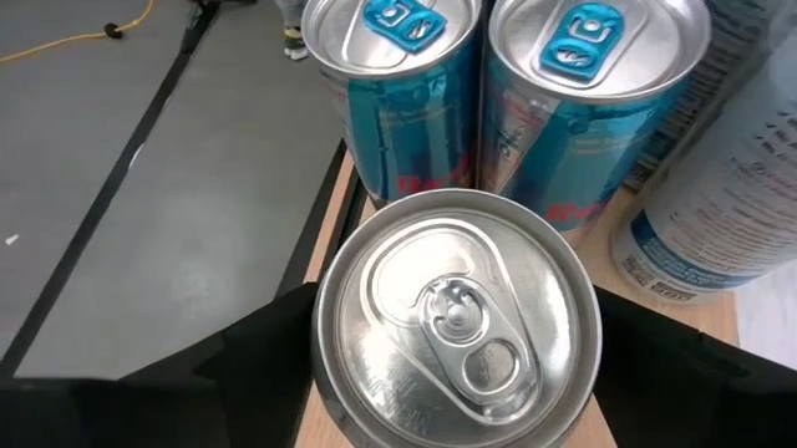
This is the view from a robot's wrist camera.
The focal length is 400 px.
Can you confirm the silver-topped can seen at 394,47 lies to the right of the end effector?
No
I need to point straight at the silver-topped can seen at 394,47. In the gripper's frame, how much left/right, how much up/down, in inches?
Move the gripper 0.5 inches left and 2.5 inches up.
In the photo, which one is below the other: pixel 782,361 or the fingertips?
Pixel 782,361 appears below the fingertips in the photo.
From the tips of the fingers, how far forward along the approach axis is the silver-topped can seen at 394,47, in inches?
That'd be 0.8 inches.
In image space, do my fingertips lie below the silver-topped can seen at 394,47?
Yes.
